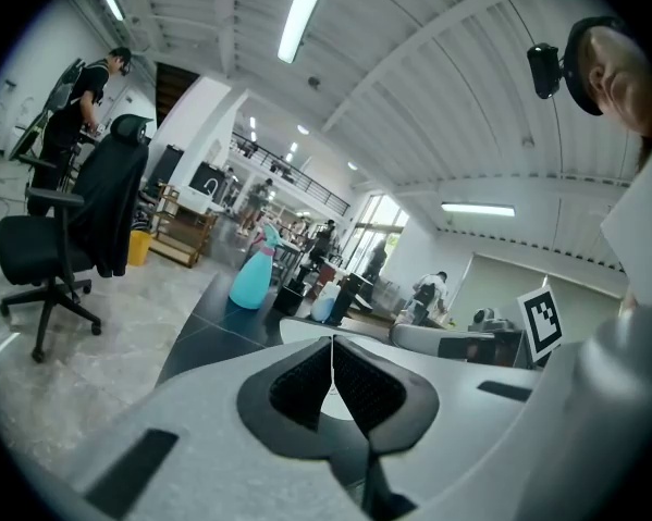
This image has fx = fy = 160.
Please report the distance between the lens and the point at x=330, y=286. In metres, please. Roughly is fine. Number only. 0.5
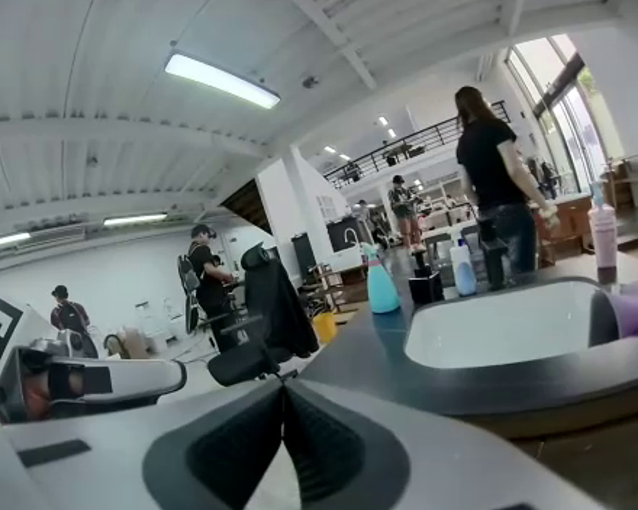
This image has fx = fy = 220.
Please report the distance between the lens and the point at x=450, y=218. In metres, please. Roughly is fine. Number only. 2.4
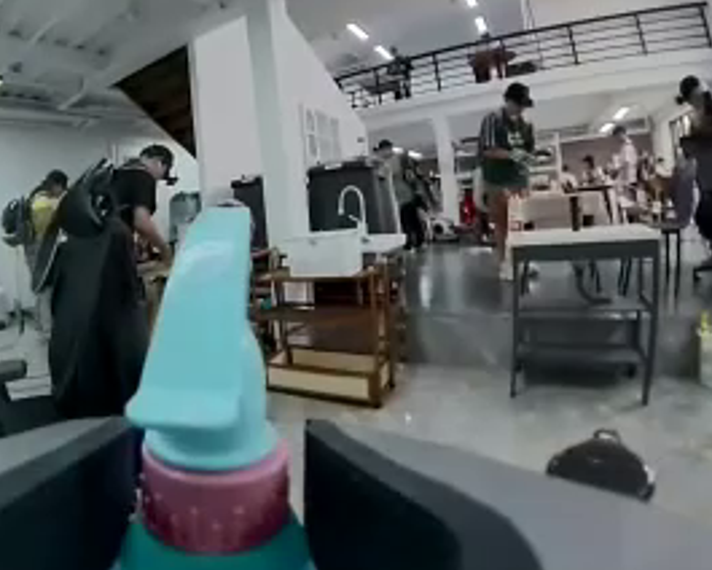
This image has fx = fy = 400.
Please report the distance between the lens and the point at x=552, y=259. In metres, please. Roughly is fine. Number only. 2.0
